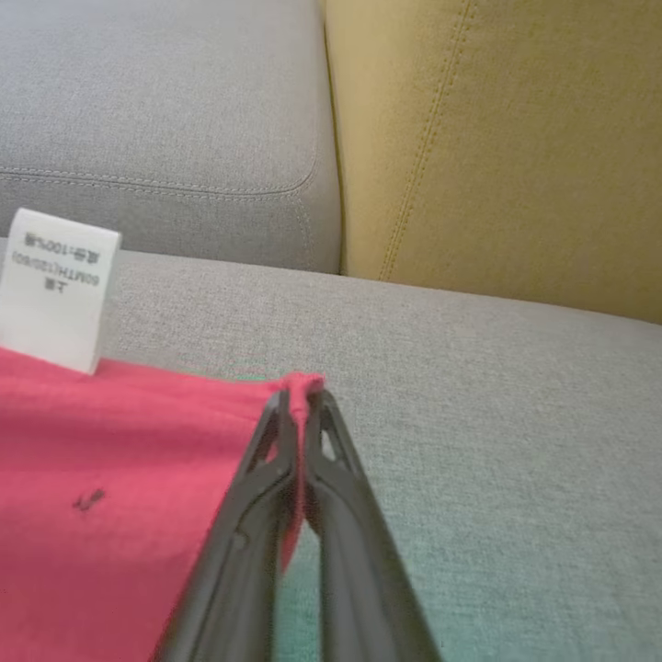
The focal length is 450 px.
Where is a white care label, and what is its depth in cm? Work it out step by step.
Pixel: (42, 323)
Edge pixels: (36, 356), (72, 222)
Apparent size = sqrt((72 - 36)^2 + (356 - 222)^2) = 139 px
Real size ≈ 5.1 cm
Distance = focal length * real size / apparent size = 450 * 5.1 / 139 = 16.5 cm
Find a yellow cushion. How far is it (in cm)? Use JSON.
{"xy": [577, 139], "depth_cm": 28.0}
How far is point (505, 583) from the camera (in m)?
0.141
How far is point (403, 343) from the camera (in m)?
0.220
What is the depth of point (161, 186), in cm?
37.6
